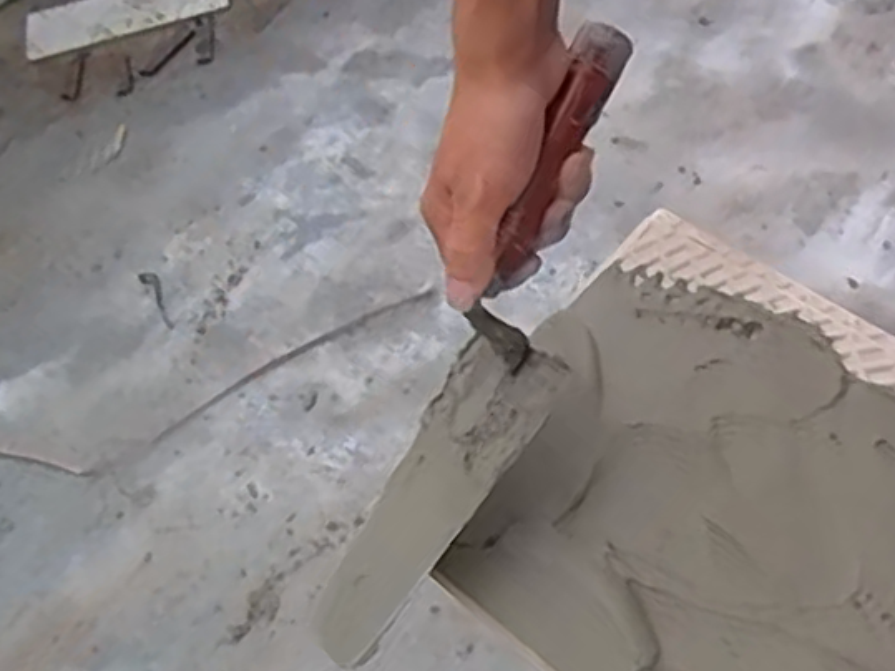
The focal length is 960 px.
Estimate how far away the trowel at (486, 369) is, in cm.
51.0
